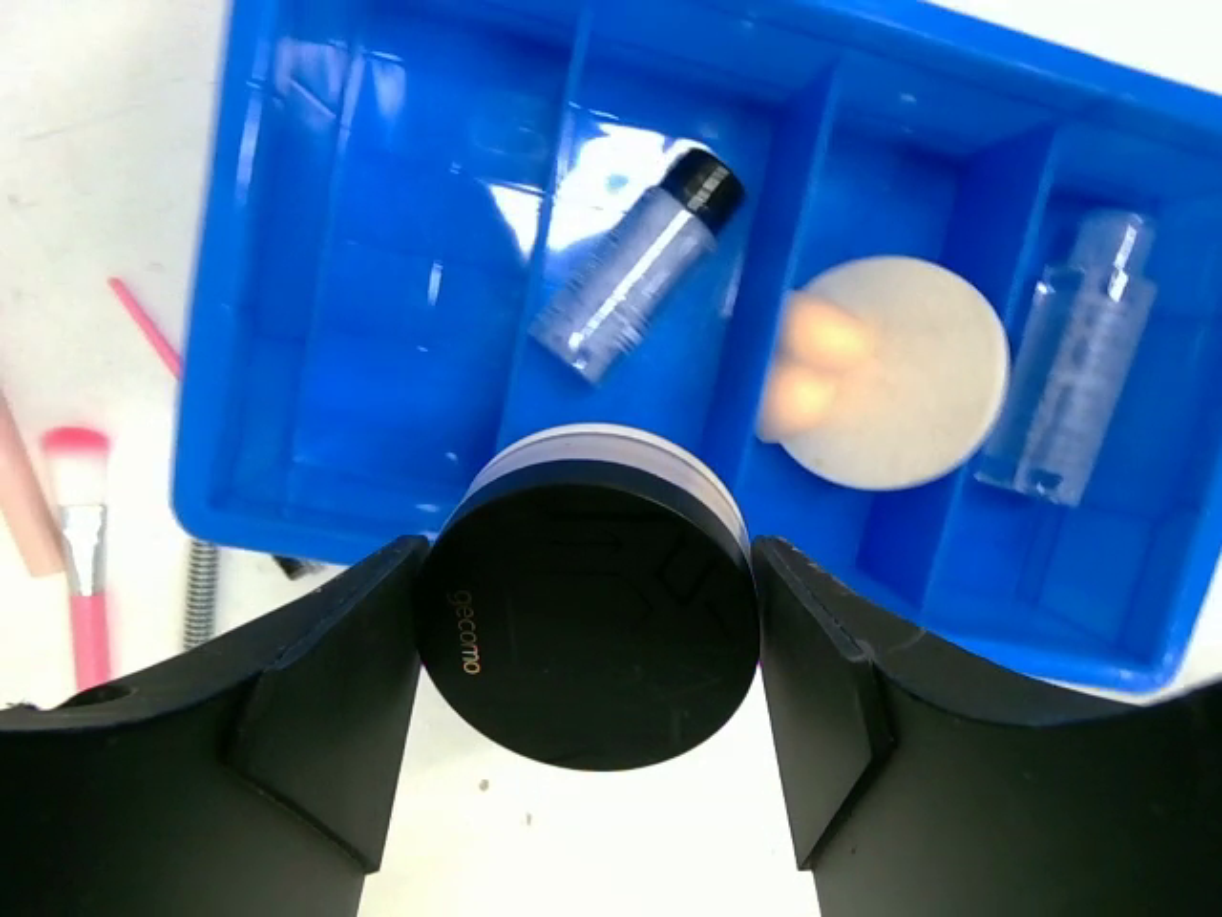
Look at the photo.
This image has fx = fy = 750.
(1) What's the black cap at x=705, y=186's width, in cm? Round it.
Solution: Approximately 3 centimeters
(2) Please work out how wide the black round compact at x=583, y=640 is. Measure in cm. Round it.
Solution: Approximately 6 centimeters
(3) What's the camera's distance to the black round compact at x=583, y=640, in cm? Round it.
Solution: Approximately 13 centimeters
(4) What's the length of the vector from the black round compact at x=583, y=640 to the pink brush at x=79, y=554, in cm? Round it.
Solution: Approximately 26 centimeters
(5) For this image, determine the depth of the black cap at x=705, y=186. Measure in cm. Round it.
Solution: Approximately 26 centimeters
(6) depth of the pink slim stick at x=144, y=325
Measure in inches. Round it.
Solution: Approximately 11 inches
